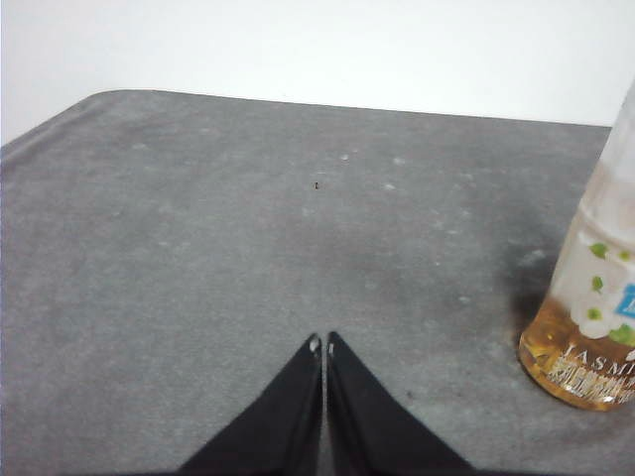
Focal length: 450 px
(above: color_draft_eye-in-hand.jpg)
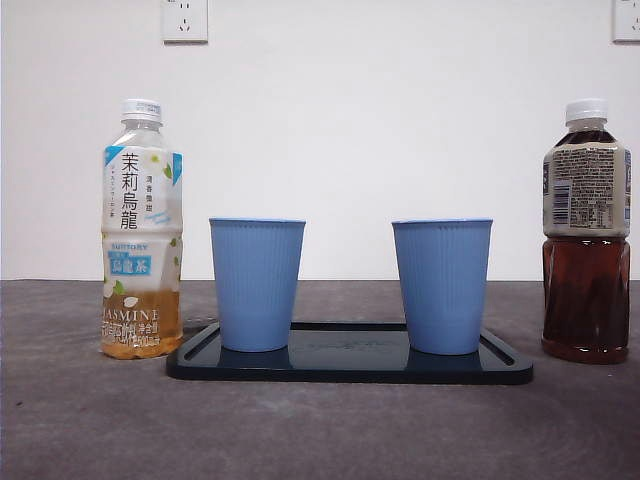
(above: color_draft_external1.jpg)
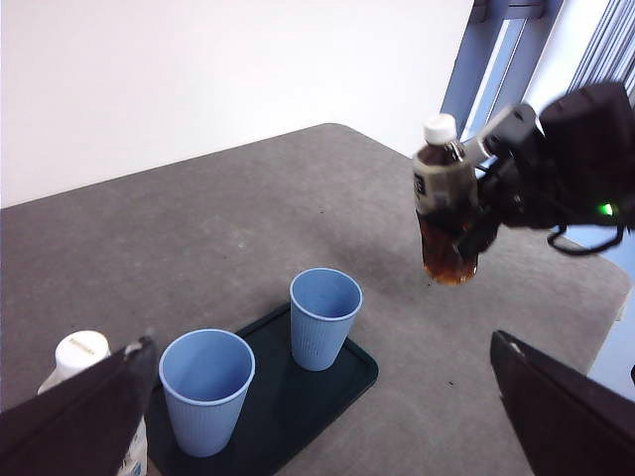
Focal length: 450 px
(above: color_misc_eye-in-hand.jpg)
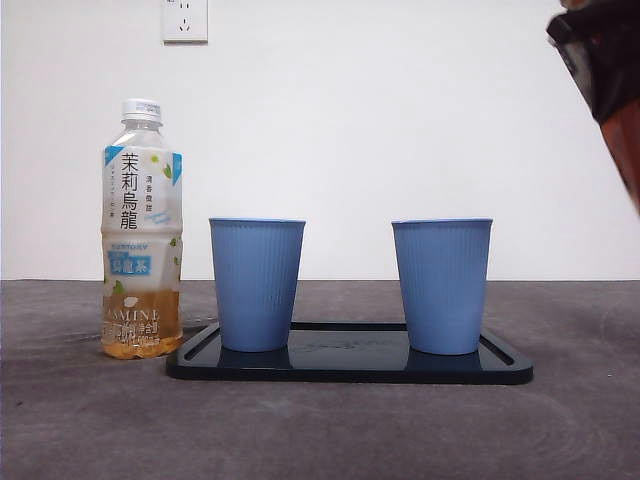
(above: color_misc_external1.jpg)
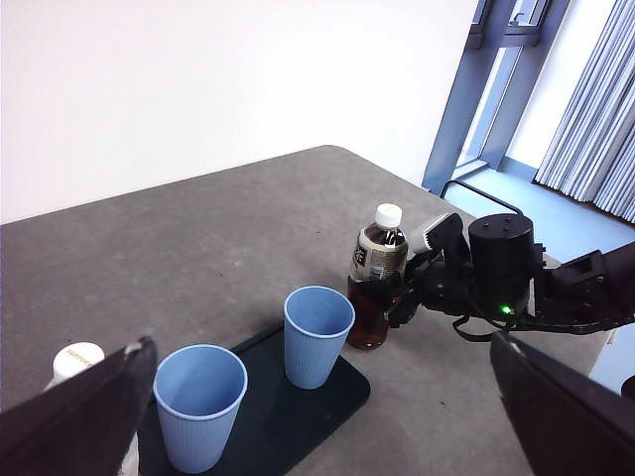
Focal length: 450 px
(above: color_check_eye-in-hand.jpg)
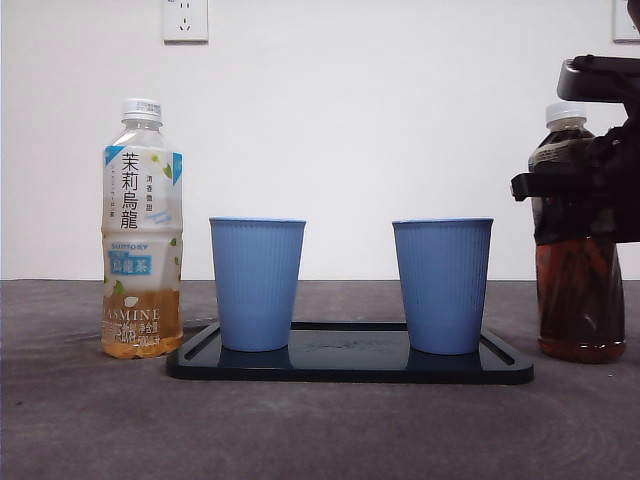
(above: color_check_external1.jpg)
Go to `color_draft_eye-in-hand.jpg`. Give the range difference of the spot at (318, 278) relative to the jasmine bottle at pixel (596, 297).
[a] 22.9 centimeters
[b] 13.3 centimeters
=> b
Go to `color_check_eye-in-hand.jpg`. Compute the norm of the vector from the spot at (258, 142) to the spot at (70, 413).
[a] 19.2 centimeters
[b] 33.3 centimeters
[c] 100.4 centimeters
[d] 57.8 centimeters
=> c
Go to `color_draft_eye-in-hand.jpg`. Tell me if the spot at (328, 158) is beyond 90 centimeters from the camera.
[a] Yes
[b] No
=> b
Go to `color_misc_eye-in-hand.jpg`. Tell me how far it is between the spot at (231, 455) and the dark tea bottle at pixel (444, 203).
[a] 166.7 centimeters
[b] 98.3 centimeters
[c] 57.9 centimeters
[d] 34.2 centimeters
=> d
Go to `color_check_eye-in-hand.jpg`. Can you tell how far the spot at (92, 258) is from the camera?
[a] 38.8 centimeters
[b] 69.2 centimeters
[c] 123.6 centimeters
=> b
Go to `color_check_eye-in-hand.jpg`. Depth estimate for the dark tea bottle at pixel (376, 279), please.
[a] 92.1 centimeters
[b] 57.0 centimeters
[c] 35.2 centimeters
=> b
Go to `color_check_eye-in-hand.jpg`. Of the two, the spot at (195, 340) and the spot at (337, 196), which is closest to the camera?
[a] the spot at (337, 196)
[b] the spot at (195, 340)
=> b
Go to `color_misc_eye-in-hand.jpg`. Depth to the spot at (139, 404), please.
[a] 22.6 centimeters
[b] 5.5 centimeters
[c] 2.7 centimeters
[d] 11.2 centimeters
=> d
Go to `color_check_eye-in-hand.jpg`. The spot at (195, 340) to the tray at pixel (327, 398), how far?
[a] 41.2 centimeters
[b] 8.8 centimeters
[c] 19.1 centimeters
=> c
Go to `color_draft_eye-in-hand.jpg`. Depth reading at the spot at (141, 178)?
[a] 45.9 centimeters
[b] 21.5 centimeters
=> a
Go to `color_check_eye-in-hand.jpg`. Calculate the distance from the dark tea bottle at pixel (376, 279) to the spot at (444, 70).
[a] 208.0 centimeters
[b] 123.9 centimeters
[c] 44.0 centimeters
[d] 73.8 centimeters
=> b
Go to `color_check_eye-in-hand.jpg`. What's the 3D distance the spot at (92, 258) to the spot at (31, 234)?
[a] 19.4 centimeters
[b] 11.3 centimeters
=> b
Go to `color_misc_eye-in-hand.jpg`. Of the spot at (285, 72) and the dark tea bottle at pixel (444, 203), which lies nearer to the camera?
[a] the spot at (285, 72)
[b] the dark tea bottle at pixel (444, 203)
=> b
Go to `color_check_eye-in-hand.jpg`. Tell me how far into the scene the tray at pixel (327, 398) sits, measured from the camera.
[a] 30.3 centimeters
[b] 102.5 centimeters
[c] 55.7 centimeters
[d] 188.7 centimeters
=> c
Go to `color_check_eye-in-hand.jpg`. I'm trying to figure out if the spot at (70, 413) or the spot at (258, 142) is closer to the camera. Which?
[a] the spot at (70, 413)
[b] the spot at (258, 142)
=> a
